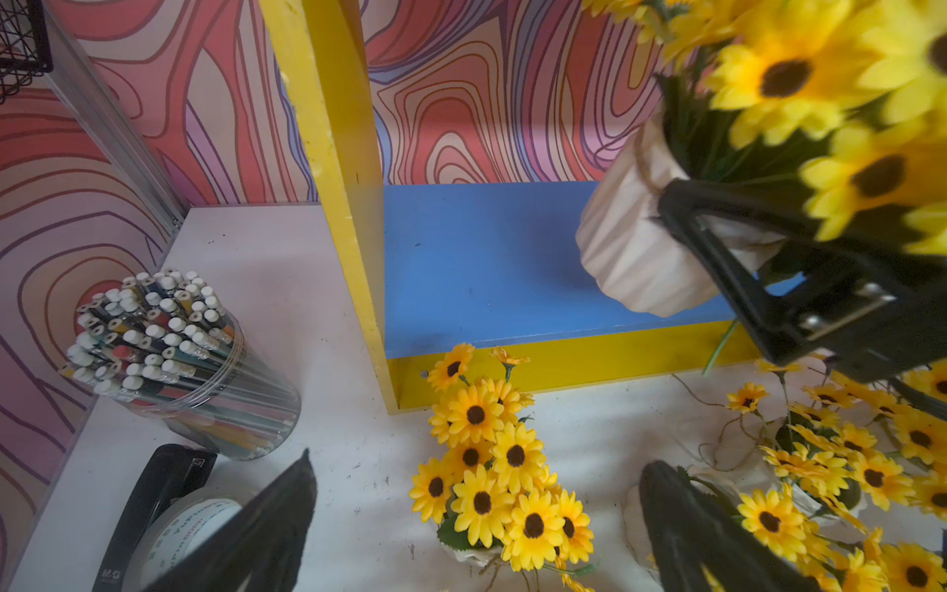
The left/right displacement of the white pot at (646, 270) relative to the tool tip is 8 centimetres right.
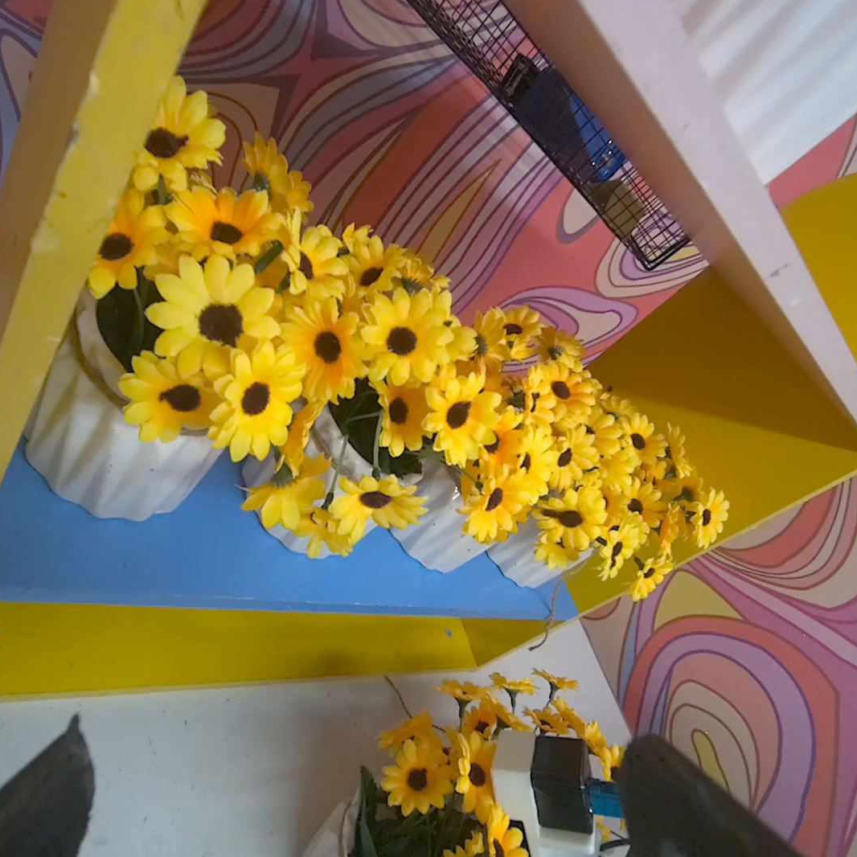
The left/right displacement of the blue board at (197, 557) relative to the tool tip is 8 centimetres left.
